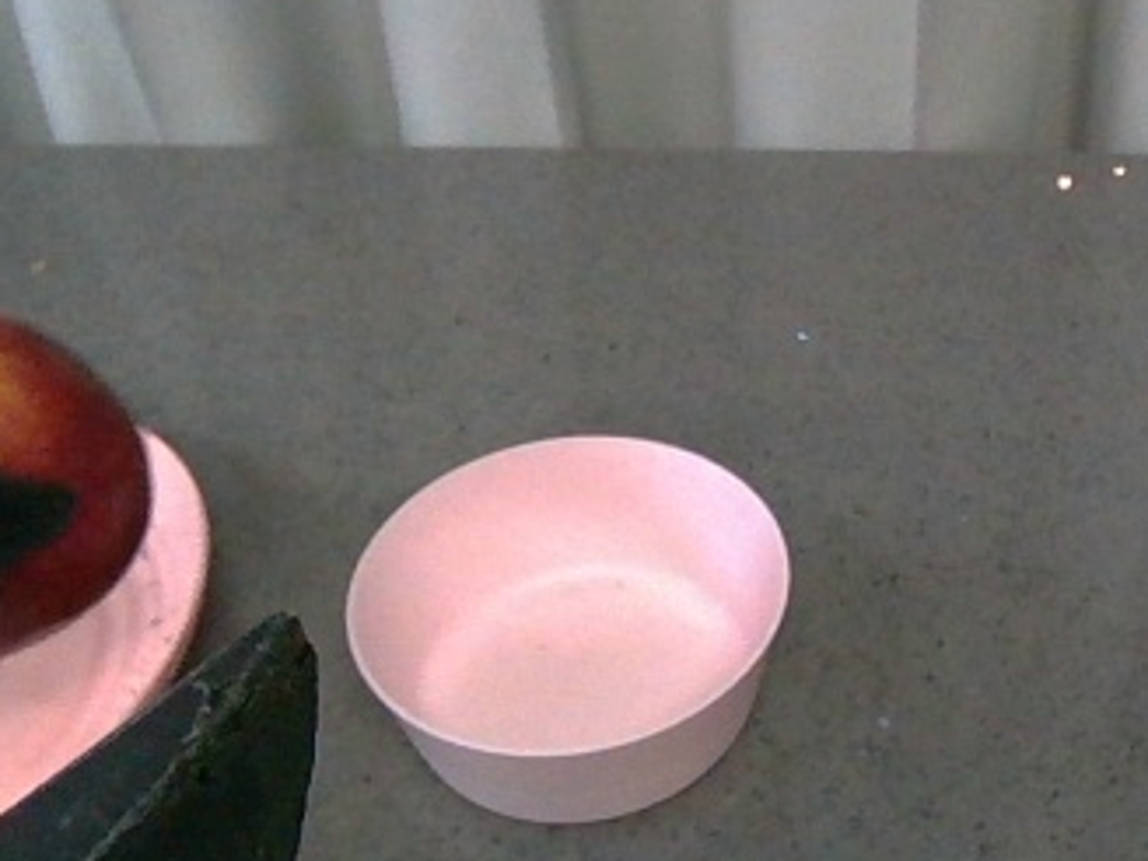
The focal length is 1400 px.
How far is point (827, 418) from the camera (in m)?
0.527
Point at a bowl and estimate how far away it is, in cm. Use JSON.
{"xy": [572, 603], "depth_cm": 43.8}
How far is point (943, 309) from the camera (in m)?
0.595
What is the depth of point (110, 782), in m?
0.079
